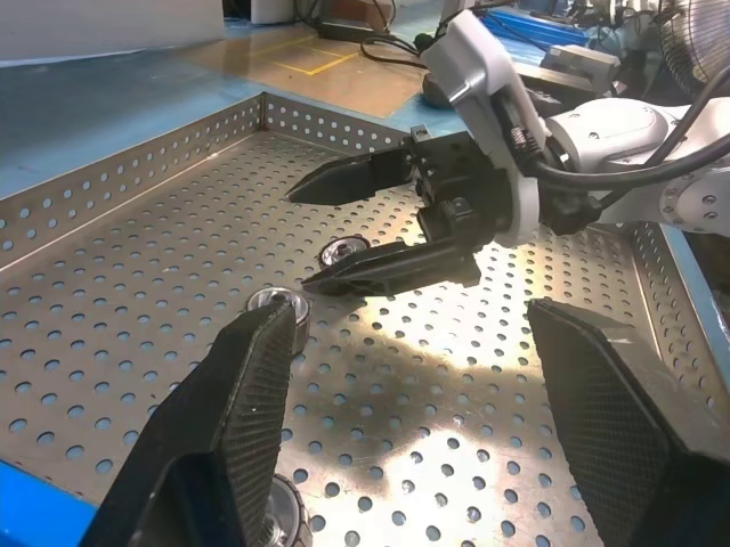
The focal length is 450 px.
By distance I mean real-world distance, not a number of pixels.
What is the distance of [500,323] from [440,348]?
54 millimetres

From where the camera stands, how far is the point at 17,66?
1.660 feet

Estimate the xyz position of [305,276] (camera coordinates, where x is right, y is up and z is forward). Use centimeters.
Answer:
(-4.1, -0.2, 29.5)

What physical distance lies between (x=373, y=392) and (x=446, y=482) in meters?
0.055

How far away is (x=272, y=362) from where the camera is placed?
8.6cm

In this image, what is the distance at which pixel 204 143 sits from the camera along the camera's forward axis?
1.327ft

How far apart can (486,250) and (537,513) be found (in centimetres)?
20.5

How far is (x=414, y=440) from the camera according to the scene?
0.209m

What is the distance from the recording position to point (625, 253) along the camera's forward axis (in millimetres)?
390

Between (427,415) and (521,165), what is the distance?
0.126m

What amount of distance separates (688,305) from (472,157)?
185mm

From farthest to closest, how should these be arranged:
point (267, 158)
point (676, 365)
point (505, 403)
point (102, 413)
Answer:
point (267, 158), point (676, 365), point (505, 403), point (102, 413)

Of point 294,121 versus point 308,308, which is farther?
point 294,121

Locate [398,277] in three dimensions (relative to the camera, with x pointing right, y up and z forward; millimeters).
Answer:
(16, -2, 226)

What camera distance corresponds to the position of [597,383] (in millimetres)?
76

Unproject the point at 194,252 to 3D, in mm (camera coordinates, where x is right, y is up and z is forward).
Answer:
(-115, 14, 298)

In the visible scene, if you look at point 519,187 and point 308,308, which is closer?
point 519,187

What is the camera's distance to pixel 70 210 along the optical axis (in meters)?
0.288

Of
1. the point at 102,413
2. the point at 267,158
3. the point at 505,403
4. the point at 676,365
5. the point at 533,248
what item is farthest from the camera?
the point at 267,158

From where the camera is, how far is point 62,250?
0.906 ft

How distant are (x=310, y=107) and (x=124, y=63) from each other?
11.99 inches

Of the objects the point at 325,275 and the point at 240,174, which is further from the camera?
the point at 240,174

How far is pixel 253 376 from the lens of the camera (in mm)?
75
